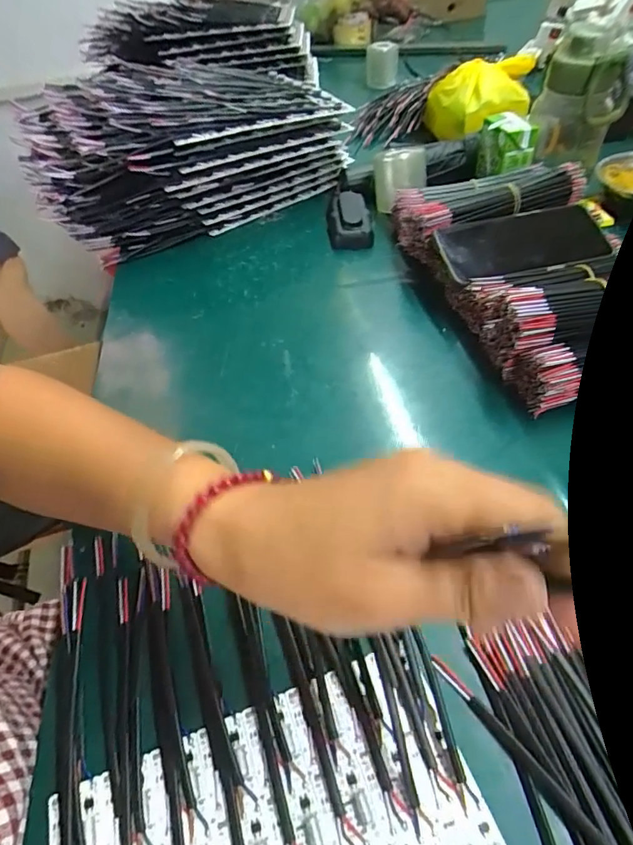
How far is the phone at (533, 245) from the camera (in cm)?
46.2
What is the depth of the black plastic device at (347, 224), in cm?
59.9
